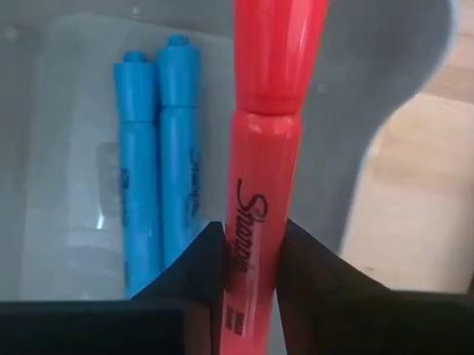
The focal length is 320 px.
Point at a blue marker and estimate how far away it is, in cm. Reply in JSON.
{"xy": [134, 72], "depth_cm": 12.2}
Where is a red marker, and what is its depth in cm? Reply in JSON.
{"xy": [277, 24], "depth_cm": 6.2}
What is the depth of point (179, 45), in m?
0.128
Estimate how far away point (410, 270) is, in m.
0.170
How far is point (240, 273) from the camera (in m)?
0.088
